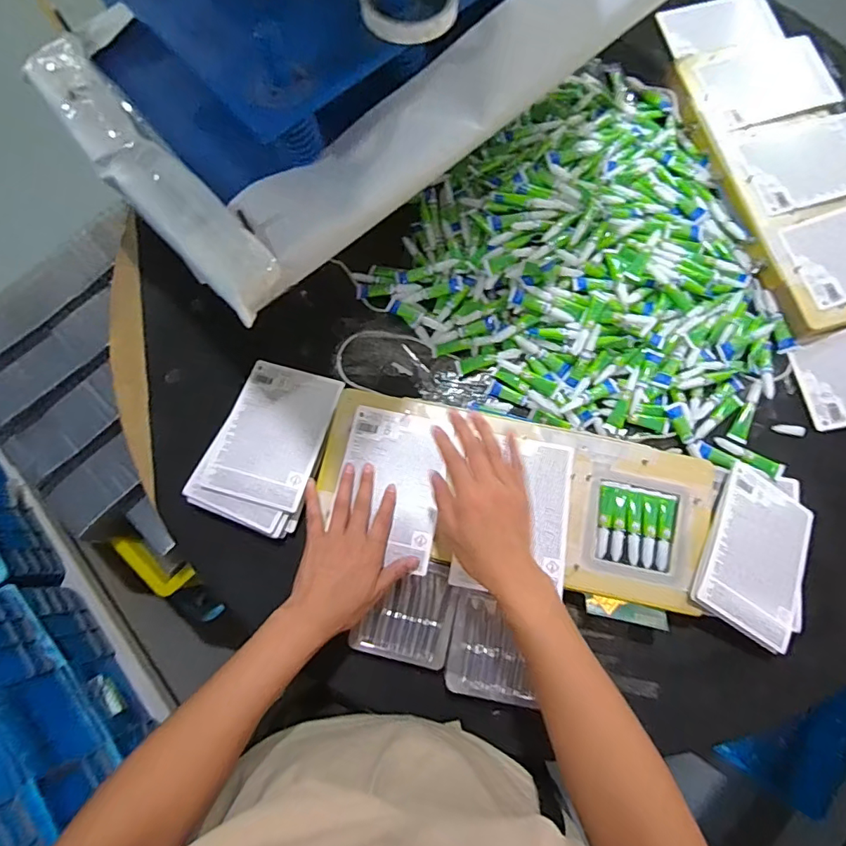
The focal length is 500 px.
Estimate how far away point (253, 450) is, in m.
0.580
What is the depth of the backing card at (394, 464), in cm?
55.4
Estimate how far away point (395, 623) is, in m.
0.531
